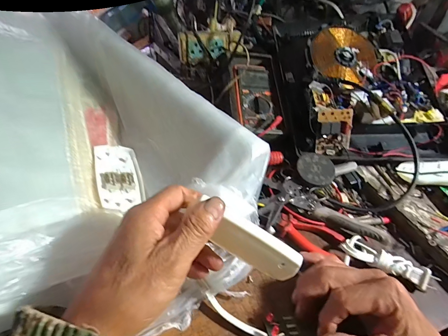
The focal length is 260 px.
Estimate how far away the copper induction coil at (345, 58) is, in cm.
52.3
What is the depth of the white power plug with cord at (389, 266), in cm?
32.5
